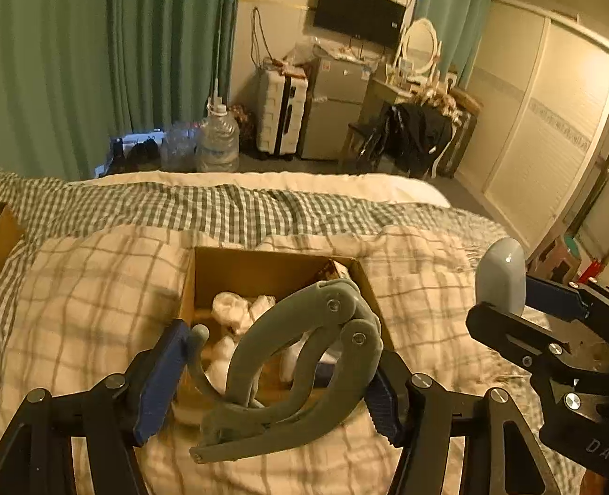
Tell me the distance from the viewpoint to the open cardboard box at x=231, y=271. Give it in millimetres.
About 357 millimetres
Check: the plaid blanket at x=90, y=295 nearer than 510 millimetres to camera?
Yes
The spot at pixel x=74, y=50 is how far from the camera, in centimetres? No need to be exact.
About 88 centimetres
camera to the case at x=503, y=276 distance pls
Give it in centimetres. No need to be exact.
About 11 centimetres
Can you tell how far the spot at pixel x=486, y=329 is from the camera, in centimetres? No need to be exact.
About 11 centimetres
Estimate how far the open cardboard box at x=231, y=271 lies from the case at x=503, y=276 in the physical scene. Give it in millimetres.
About 309 millimetres
